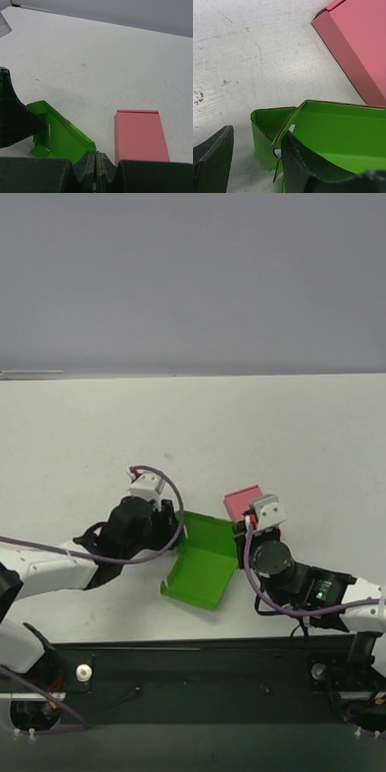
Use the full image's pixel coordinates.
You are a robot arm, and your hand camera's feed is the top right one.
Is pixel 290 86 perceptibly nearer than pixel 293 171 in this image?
No

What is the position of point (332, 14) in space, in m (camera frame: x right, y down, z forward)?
(0.042, -0.081, 0.215)

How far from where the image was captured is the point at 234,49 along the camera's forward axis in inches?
7.59

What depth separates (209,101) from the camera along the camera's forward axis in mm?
175

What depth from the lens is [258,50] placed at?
0.666ft

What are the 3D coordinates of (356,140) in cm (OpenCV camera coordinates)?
(5.2, 3.5, 16.9)

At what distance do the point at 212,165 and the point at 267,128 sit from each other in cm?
7.4

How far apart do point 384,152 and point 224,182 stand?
13.6 cm

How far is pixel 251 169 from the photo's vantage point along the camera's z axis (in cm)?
18.3

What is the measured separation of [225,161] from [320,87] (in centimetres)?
13.7

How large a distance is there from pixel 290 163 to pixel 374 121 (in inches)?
3.17

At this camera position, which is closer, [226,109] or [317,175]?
[317,175]

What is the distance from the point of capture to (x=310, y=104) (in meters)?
0.138

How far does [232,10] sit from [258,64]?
5.7 cm

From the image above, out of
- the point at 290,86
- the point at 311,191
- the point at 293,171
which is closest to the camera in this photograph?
the point at 311,191

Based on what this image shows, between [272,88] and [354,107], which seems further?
[272,88]

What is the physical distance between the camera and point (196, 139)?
16.6 centimetres

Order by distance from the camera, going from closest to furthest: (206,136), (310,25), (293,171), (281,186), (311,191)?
(311,191), (293,171), (206,136), (281,186), (310,25)

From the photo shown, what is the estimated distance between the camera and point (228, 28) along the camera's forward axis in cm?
19.3

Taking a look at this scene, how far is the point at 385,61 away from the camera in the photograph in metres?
0.238

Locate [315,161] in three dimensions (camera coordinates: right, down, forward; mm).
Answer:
(11, 27, 86)

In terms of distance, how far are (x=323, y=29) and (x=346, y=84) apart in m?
0.066

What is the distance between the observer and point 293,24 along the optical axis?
0.739ft
